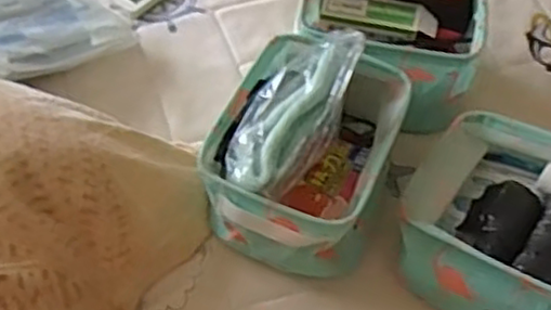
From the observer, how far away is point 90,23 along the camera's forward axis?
0.90 meters

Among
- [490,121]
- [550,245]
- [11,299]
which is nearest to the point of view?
[11,299]

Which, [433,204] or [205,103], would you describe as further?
[205,103]

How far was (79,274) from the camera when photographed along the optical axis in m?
0.67

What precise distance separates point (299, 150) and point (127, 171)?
0.567ft

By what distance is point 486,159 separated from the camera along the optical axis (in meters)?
0.80

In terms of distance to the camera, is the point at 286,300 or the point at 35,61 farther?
the point at 35,61

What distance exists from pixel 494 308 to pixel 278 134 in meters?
0.25

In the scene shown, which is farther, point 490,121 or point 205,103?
point 205,103

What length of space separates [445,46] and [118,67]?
39.9cm

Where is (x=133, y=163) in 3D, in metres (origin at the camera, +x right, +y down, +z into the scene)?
(-0.139, 0.008, 0.723)

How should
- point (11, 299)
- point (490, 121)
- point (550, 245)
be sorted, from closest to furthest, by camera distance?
point (11, 299) < point (550, 245) < point (490, 121)

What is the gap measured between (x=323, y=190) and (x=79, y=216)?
0.25 meters

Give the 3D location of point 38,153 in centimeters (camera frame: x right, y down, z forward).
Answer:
(-21.8, -0.2, 67.7)

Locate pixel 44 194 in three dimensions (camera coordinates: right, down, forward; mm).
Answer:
(-207, 35, 661)

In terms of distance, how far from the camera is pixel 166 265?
74.1 cm

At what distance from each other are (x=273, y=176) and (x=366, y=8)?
0.30 meters

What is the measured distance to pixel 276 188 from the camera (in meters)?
0.66

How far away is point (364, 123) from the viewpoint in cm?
82.1

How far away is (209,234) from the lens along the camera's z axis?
77.2 cm

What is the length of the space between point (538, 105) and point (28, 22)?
60.9 centimetres

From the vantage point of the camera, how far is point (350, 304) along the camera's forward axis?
2.448ft

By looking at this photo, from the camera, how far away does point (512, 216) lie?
27.72 inches
